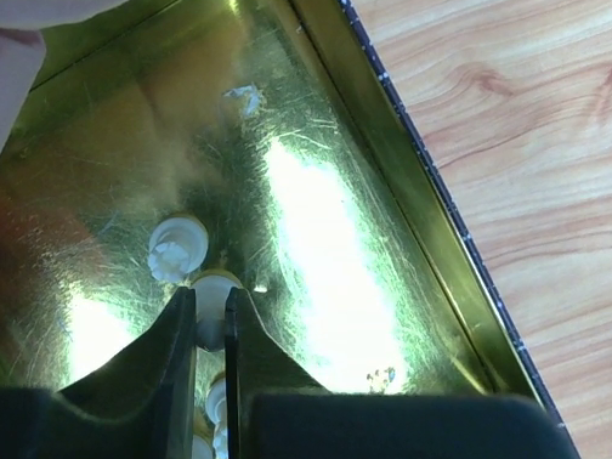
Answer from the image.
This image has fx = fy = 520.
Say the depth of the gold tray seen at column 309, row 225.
~16.8 cm
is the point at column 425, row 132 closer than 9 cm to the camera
no
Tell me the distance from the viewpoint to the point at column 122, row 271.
~16.3 cm
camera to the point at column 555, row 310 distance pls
~18.6 cm
